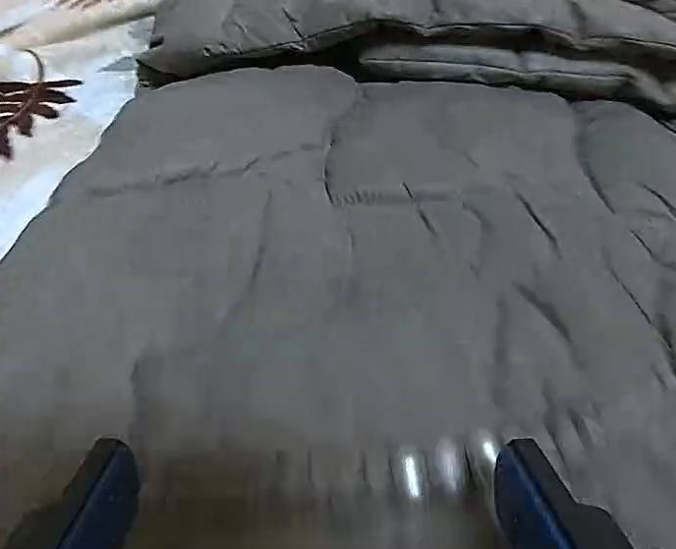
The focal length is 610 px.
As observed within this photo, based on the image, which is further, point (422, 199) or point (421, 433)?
point (422, 199)

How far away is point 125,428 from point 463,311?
91 mm

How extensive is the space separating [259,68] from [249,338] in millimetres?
147

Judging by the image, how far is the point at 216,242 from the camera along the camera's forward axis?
0.177 metres

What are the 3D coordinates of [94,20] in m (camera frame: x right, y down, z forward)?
(-0.166, -0.177, 0.367)

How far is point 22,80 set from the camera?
1.004 feet

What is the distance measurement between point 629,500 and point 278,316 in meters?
0.098

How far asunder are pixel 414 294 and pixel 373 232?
1.06 inches

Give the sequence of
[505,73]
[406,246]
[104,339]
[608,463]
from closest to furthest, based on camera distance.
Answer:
[608,463], [104,339], [406,246], [505,73]

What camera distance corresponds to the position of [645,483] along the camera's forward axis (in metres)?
0.117

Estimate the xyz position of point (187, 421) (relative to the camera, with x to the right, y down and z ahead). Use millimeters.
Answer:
(-35, 35, 136)

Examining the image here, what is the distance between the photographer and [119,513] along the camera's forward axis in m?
0.096

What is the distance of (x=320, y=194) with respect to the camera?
192 millimetres

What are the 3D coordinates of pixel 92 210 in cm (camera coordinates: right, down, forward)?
(-8.0, -2.1, 18.6)

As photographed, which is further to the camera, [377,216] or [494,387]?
[377,216]

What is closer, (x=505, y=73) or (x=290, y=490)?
(x=290, y=490)

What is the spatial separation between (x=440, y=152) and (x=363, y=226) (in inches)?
1.87

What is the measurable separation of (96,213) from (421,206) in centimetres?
10.4

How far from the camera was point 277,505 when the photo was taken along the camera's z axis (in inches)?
4.81

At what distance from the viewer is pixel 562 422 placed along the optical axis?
0.132 metres

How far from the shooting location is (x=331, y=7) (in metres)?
0.239

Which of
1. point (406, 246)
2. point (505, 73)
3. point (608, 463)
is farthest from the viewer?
point (505, 73)

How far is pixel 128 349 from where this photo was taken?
0.150 meters
